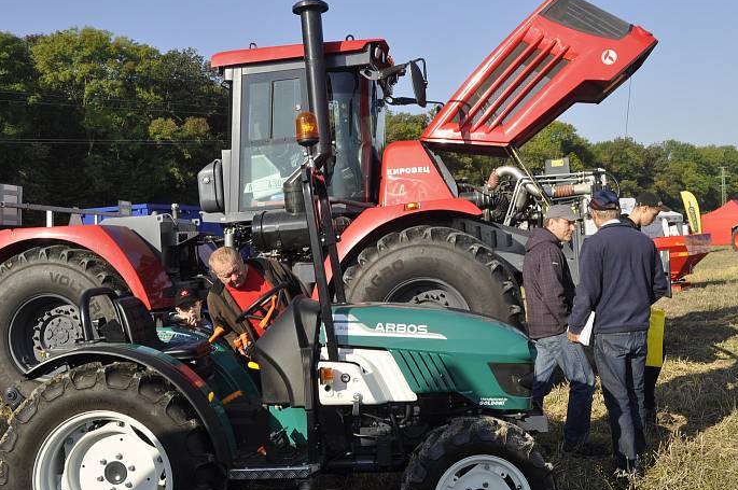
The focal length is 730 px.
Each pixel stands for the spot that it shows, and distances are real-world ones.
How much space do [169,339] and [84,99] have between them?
3723cm

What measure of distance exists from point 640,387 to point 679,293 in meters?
9.08

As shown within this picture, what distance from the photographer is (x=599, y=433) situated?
501cm

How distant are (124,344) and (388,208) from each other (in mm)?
2877

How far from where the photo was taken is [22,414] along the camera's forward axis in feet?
10.2

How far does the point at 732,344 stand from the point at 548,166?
292 cm

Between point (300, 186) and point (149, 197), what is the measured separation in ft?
118

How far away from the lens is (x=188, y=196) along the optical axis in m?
38.1

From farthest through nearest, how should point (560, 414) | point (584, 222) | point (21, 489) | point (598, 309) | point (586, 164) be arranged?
point (586, 164), point (584, 222), point (560, 414), point (598, 309), point (21, 489)

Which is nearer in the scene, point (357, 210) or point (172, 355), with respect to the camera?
point (172, 355)

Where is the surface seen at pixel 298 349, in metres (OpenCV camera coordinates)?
(-0.31, 0.46, 3.24)

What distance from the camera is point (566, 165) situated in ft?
22.8

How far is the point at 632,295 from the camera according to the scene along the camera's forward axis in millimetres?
4243

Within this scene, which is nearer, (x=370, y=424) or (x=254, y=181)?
(x=370, y=424)

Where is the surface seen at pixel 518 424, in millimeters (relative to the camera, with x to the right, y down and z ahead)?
(703, 845, 3442)

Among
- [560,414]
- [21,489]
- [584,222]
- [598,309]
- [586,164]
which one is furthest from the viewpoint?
[586,164]

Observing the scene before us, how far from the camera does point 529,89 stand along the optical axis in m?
6.29

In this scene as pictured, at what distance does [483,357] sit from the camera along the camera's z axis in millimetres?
3327

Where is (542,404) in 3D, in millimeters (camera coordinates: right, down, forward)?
(1243, 1143, 5254)

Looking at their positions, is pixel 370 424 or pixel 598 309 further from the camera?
pixel 598 309

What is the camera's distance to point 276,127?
20.1ft

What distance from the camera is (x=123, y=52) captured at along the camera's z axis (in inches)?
1596

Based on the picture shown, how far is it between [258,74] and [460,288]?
8.17 feet
